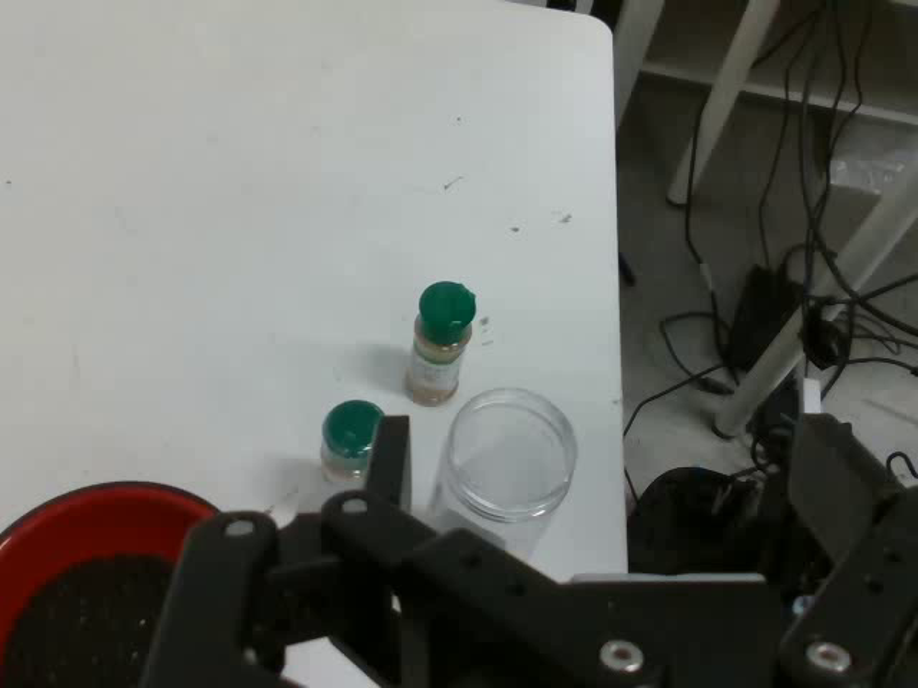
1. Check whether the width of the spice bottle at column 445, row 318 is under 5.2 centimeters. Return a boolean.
true
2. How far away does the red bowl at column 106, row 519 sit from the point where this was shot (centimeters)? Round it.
50 centimeters
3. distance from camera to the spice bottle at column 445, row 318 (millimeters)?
531 millimeters
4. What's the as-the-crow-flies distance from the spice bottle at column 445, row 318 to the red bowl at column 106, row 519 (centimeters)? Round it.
23 centimeters
